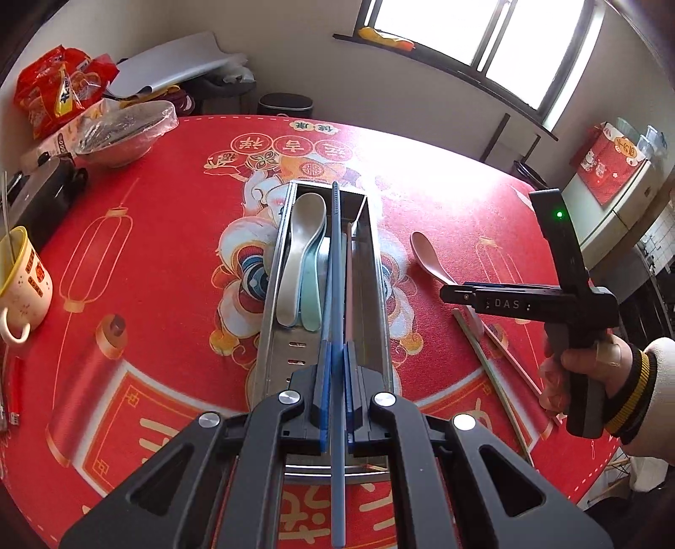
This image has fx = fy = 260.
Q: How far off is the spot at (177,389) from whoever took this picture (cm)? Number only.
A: 16.9
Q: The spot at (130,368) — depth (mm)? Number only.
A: 164
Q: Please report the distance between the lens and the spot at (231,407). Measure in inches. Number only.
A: 6.8
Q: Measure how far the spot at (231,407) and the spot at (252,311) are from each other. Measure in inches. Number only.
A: 3.4
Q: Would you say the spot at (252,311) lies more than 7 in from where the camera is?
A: yep
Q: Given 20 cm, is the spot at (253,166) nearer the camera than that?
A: nope
